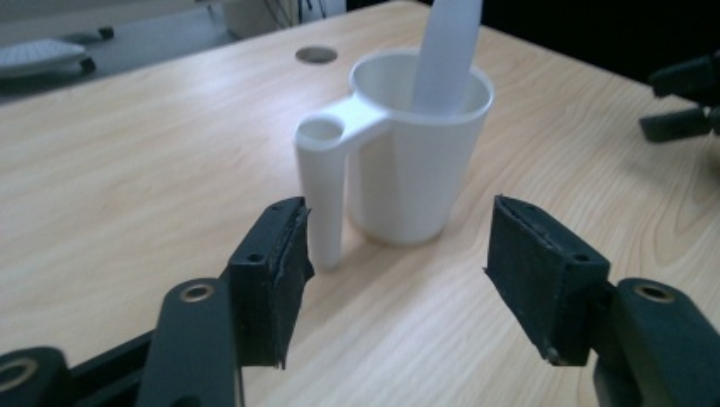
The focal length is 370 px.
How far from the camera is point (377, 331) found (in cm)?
19.7

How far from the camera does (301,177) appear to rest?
6.76 inches

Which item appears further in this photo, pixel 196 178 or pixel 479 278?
pixel 196 178

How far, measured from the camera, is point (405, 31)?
494 mm

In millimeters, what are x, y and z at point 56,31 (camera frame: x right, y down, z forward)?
(-870, -495, 1050)

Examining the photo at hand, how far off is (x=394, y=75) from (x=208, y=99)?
209 millimetres

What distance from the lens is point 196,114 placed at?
0.331 metres

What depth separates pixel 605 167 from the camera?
1.012 ft

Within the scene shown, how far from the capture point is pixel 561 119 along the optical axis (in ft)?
1.173

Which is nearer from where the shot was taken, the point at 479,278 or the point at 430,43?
the point at 430,43

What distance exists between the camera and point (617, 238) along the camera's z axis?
0.253m

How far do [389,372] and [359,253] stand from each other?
0.074 metres

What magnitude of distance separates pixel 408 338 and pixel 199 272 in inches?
4.96

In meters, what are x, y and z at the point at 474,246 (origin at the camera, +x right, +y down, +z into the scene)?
(0.075, 0.028, 0.241)

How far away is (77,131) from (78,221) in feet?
0.364

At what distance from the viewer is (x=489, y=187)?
0.283m

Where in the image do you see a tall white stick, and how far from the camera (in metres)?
(445, 55), 0.172 metres

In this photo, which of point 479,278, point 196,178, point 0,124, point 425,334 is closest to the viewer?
point 425,334

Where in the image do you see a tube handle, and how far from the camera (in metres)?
[325,190], 0.173 metres
